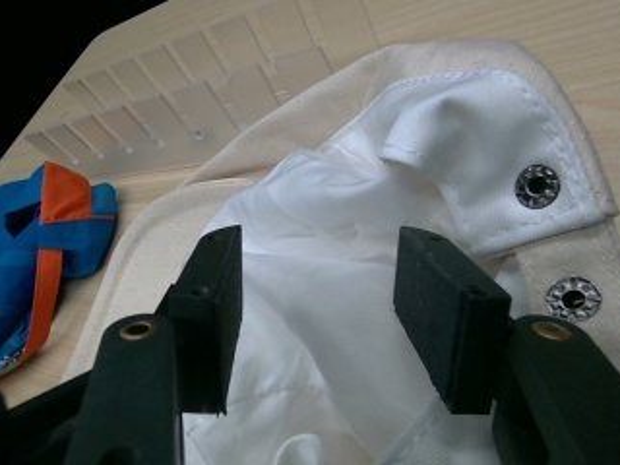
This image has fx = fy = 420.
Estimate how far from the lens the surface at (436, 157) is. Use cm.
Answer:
~9.8 cm
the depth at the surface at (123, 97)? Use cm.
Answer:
~36.9 cm
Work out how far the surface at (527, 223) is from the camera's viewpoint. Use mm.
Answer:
~95 mm
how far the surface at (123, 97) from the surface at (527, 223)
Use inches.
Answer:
~14.5 in
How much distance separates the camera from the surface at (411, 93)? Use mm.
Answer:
~111 mm
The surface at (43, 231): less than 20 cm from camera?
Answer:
No
